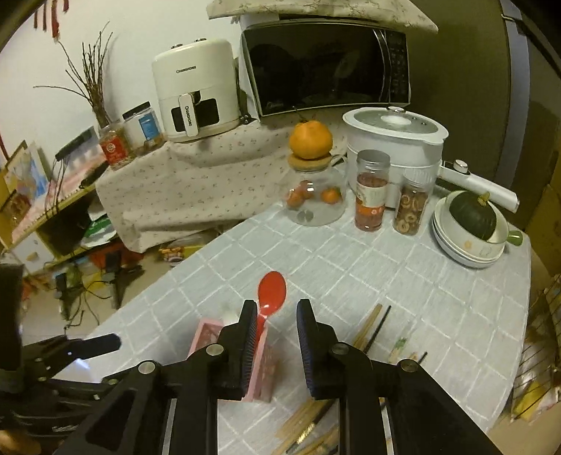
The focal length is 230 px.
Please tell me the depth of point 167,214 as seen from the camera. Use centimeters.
65 cm.

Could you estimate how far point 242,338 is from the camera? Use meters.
0.08 m.

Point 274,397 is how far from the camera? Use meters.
0.22 m.

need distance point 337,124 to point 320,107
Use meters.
0.09 m.

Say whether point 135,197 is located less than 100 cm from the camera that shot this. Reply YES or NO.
YES.

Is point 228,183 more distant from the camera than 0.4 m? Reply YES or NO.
YES.

